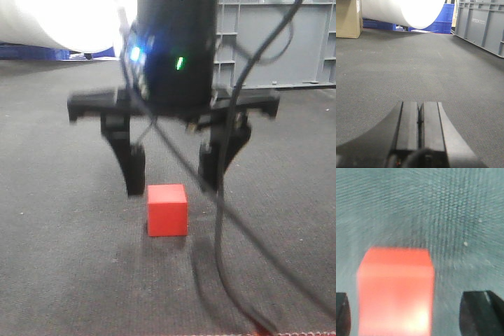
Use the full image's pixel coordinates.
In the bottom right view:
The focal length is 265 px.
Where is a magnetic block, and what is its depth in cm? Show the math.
Location: (395, 293)
Endpoints: (357, 293), (433, 295)
Size in pixels = √((433 − 357)² + (295 − 293)²) = 76 px
True size ≈ 3.6 cm
Depth = focal length × true size ÷ size in pixels = 265 × 3.6 ÷ 76 = 12.6 cm
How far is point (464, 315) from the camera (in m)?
0.105
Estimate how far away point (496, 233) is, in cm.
15.5
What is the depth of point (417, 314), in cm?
13.0
